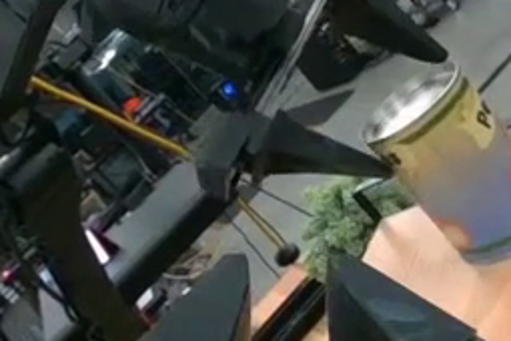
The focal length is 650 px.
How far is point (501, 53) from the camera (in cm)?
331.9
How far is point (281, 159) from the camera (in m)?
0.356
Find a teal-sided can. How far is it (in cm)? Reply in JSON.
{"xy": [471, 179], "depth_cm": 34.5}
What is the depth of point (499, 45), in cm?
341.1
